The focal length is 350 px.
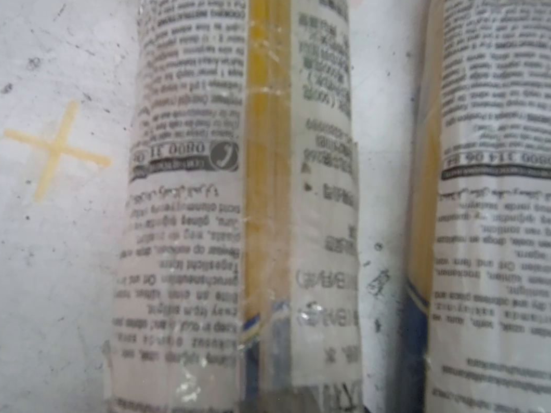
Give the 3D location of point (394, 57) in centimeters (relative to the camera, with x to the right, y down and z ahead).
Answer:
(4.4, -5.2, 14.2)

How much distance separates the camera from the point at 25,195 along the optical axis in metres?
0.100

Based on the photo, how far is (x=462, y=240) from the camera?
10.2 centimetres

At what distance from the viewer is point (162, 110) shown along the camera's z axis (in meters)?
0.080

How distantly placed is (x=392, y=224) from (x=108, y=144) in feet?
0.321

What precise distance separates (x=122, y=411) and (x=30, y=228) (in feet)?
0.207

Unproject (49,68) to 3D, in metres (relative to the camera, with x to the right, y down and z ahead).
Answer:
(-0.075, -0.043, 0.112)

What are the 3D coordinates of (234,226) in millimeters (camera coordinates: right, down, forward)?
(-9, 4, 73)

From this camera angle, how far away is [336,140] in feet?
0.290

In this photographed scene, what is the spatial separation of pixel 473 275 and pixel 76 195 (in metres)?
0.116

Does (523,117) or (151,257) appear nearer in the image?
(151,257)

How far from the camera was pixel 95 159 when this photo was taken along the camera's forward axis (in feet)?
0.353

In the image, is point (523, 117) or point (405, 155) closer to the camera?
point (523, 117)

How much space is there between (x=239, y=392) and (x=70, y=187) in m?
0.079

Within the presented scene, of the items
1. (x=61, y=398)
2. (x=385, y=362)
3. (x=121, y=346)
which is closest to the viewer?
(x=121, y=346)

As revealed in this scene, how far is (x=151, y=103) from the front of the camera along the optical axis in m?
0.082

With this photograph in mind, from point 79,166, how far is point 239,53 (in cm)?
6.2

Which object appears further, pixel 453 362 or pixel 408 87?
pixel 408 87

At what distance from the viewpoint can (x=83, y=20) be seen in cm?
11.8

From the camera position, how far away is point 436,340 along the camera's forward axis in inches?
3.89

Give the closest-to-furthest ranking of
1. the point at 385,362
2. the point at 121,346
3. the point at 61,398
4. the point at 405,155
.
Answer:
the point at 121,346 → the point at 61,398 → the point at 385,362 → the point at 405,155

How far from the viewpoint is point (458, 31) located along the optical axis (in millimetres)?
119

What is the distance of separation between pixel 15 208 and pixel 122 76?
0.172 feet
